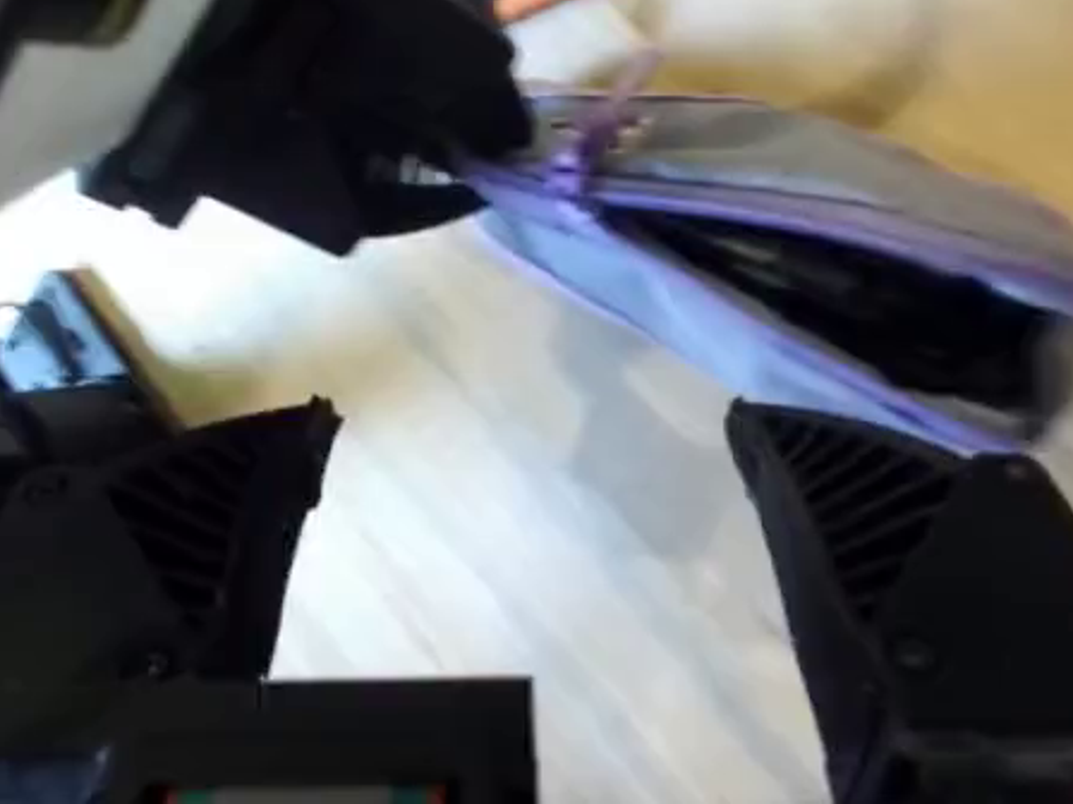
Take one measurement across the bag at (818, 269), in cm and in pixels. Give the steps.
Real size ≈ 19.1 cm
Endpoints: (522, 151), (1062, 367)
Apparent size = √((1062 − 522)² + (367 − 151)²) = 582 px
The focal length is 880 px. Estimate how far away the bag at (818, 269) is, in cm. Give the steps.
Distance = focal length × real size / apparent size = 880 × 19.1 / 582 = 28.9 cm
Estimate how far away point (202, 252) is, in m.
0.448
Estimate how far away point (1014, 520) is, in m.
0.128
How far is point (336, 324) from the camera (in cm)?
41.4
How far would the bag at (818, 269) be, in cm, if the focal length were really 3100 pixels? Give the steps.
Distance = focal length × real size / apparent size = 3100 × 19.1 / 582 = 101.7 cm
